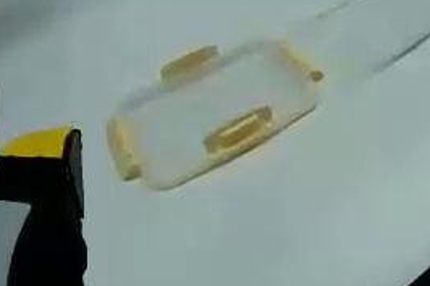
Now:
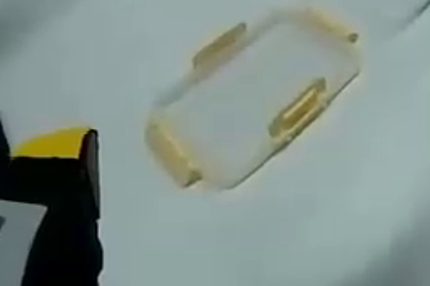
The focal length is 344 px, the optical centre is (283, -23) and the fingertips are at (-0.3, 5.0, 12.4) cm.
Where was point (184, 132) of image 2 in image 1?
[136, 132]
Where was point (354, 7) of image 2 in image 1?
[328, 47]
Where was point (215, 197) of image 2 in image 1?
[150, 195]
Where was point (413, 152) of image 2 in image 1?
[347, 192]
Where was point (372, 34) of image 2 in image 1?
[338, 75]
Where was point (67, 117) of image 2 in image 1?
[53, 105]
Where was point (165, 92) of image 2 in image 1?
[132, 97]
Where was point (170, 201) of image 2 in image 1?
[110, 189]
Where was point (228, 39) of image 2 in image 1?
[197, 59]
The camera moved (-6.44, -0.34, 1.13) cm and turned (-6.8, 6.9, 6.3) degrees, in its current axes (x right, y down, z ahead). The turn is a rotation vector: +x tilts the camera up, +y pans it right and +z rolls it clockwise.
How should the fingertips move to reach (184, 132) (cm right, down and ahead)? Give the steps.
In image 1: (136, 132)
Lens distortion: too large to triangulate
Depth: about 25.7 cm
Right of the camera: about -8.3 cm
Down from the camera: about 12.9 cm
From the fingertips = (right, down, depth) - fingertips = (-8.3, 12.9, 25.7) - (-0.3, 5.0, 12.4) = (-8.0, 7.9, 13.3) cm
Would closing now pinch that exact spot? no
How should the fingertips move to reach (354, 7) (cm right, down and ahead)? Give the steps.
In image 1: (328, 47)
Lens distortion: small
With the camera's turn undone = (328, 47) rotated by (6.8, -6.9, -6.3) degrees = (291, 2)
Shift in x = 291 - 354 = -63 px
Pixels from centre = 291 - 283 = 8 px
Depth = (focal length * move right - pixels from centre * move ahead) / shift = (344 * (-6.44) - 8 * 1.13) / (-63) = (-2215.36 - 9.04) / (-63) = -2224.4 / (-63) = 35.3 cm
Right of the camera = (x - centre x) * depth / focal length = (354 - 283) * 35.3 / 344 = 7.3 cm
Down from the camera = (y - centre y) * depth / focal length = (7 - (-23)) * 35.3 / 344 = 3.1 cm
From the fingertips = (right, down, depth) - fingertips = (7.3, 3.1, 35.3) - (-0.3, 5.0, 12.4) = (7.6, -1.9, 22.9) cm
Would closing now pinch that exact spot? no
